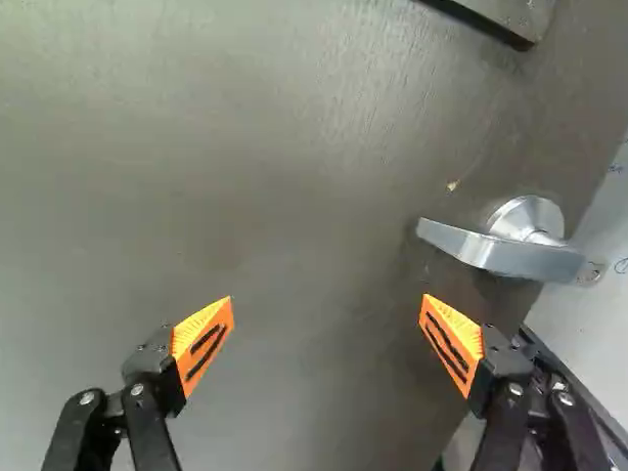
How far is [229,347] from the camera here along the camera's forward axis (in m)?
0.233

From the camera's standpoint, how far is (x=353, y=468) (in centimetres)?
32.2

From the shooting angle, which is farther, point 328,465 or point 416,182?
point 328,465

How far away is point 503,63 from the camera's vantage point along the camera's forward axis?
0.599ft

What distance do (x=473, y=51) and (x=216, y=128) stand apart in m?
0.194

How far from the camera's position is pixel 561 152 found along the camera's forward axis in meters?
0.209

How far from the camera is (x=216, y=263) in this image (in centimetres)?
20.6

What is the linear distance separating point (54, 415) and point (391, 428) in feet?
1.242

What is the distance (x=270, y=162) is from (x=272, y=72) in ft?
0.189

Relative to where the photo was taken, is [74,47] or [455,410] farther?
[455,410]

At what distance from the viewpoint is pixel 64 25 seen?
14.8cm

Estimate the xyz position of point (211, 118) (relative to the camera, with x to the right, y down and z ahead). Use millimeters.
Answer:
(-70, -80, 174)

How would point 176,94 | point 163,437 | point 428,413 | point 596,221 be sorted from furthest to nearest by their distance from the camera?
point 596,221, point 428,413, point 176,94, point 163,437

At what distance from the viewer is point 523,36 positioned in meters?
0.173

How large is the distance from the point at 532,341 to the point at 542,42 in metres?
0.740

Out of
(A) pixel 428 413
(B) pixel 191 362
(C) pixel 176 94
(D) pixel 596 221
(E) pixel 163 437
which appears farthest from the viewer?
(D) pixel 596 221

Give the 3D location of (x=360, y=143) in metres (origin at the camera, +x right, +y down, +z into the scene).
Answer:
(0.036, -0.070, 0.190)

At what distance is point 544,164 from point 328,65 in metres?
0.208

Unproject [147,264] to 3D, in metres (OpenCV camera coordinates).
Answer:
(-0.134, 0.024, 0.200)

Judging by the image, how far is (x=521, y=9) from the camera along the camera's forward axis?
0.548 feet

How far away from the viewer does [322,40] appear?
167mm

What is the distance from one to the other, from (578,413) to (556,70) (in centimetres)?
24.5

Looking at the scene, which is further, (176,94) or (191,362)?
(176,94)
